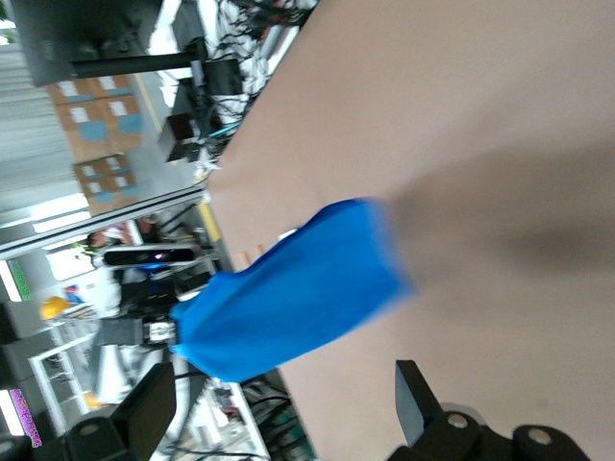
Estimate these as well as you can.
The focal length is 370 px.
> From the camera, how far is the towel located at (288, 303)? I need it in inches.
13.7 inches
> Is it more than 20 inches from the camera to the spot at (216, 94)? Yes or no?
yes
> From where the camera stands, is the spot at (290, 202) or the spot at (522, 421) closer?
the spot at (522, 421)
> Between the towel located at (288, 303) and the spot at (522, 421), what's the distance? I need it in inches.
15.5 inches
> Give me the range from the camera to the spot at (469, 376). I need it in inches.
22.0 inches
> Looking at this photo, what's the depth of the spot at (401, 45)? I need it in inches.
18.5 inches
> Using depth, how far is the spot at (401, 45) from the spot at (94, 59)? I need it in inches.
32.6 inches
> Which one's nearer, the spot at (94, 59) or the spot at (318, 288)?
the spot at (318, 288)
